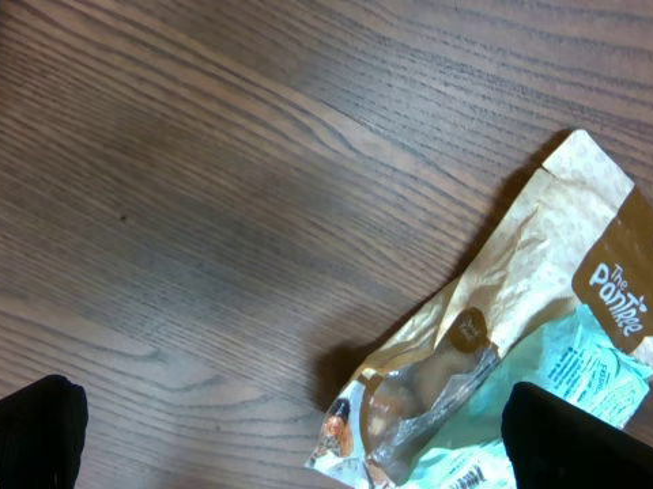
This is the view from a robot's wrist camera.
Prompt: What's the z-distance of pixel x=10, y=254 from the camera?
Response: 22.4 centimetres

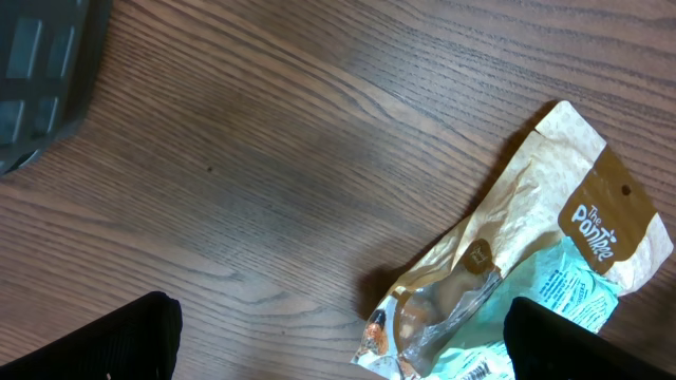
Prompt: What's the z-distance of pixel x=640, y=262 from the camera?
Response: 23.3 centimetres

